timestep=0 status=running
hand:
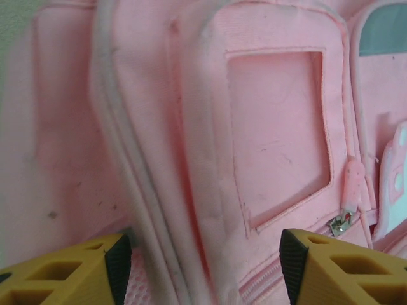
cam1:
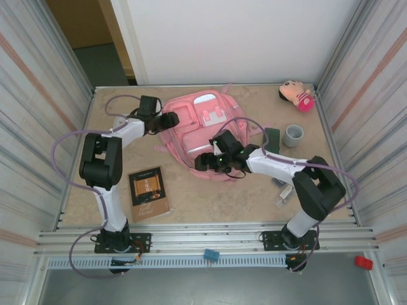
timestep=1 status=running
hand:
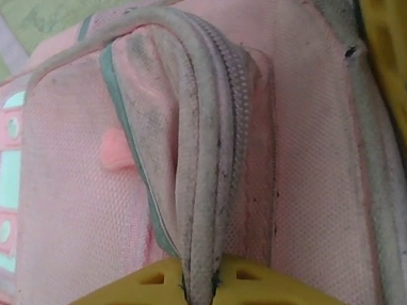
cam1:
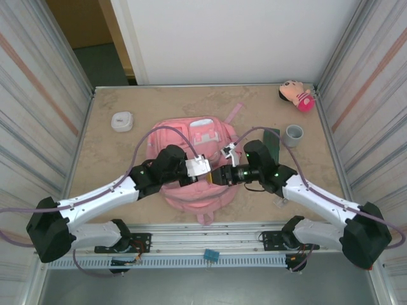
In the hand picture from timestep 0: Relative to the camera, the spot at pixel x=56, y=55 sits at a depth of 3.1 inches.
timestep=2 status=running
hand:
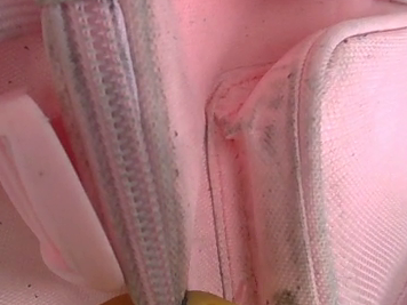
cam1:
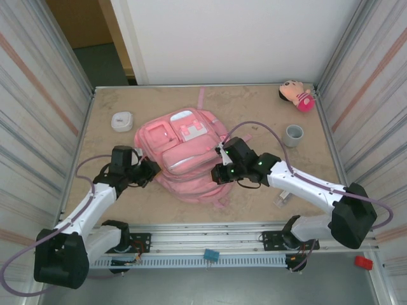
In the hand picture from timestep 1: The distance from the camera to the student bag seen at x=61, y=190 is 5.7 inches.
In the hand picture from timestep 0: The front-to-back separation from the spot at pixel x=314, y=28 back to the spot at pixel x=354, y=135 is 1.2 inches.
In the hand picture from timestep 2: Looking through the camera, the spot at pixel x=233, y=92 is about 6.3 inches away.
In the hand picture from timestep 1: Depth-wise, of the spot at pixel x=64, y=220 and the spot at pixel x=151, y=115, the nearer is the spot at pixel x=151, y=115.
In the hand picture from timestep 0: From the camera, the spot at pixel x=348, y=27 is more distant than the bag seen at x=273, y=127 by 0.9 inches.
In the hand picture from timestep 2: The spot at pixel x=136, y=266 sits 2.9 inches from the camera.
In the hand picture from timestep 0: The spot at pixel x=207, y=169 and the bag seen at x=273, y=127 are 1.9 inches apart.
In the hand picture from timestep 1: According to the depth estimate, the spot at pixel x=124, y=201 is 4.9 inches from the camera.
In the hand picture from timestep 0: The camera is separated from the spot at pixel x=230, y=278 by 3.8 inches.
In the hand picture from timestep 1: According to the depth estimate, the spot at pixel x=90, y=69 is 5.4 inches from the camera.
